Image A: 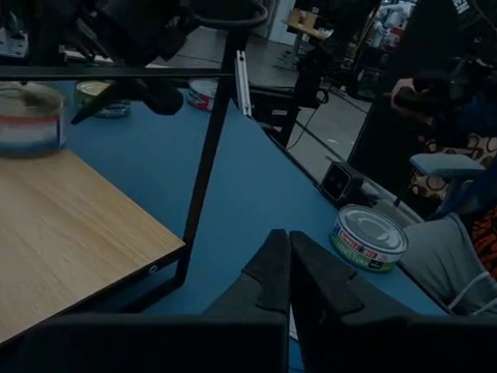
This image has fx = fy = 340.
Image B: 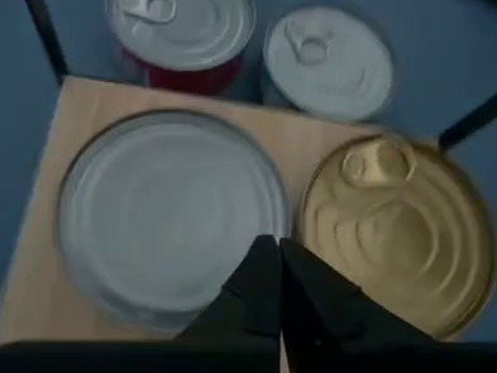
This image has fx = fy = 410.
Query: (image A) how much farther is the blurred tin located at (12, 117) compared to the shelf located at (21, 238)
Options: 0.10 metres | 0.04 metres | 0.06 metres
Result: 0.06 metres
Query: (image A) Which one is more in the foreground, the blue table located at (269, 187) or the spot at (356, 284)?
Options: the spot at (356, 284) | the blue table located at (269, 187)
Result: the spot at (356, 284)
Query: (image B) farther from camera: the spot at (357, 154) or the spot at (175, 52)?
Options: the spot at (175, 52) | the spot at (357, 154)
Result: the spot at (175, 52)
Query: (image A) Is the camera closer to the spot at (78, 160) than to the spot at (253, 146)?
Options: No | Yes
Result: Yes
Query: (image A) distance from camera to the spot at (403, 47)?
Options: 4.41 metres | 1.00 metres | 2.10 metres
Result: 2.10 metres
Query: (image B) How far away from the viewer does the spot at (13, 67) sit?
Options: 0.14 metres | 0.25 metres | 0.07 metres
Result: 0.25 metres
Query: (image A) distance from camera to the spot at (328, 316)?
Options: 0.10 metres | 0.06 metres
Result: 0.06 metres
